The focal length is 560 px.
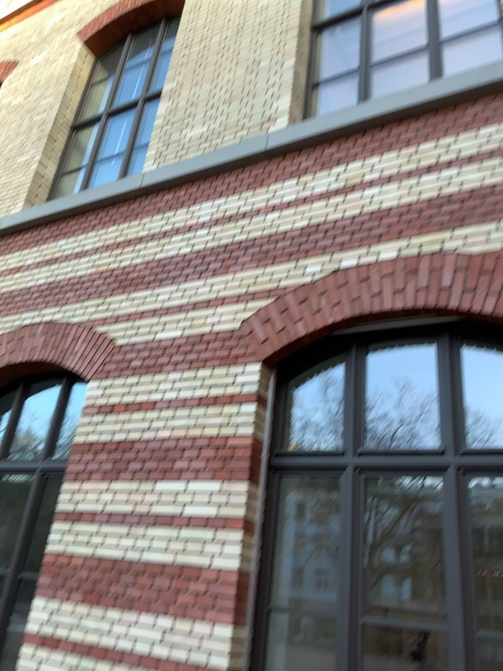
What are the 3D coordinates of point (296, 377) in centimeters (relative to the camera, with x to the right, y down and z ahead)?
(32, 34, 389)

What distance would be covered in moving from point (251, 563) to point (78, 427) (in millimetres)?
1727

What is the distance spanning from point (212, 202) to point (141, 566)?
283 cm

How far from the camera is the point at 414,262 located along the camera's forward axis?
3.47 m

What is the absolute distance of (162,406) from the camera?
3928mm

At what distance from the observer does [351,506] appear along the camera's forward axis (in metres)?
3.18

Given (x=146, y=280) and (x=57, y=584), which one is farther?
(x=146, y=280)

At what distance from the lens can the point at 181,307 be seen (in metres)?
4.29

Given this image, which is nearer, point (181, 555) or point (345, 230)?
point (181, 555)

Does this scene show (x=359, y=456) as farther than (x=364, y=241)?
No

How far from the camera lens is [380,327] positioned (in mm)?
3557

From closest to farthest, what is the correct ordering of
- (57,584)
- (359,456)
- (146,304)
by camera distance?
(359,456), (57,584), (146,304)

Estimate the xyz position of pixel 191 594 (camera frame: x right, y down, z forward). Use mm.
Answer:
(-339, 1525, 3188)

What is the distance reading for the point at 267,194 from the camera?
14.3 ft

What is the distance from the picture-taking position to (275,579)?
335 centimetres

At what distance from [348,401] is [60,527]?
2175mm

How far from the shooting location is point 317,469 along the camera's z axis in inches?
134

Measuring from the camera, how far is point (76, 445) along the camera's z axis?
4.08 meters

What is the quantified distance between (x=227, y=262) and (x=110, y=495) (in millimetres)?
1883

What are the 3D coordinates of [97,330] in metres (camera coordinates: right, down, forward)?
(-1.28, 0.01, 4.64)

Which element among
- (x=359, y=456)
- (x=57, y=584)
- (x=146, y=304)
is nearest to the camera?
(x=359, y=456)

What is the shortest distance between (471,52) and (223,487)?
3.75 metres

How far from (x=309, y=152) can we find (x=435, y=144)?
37.5 inches
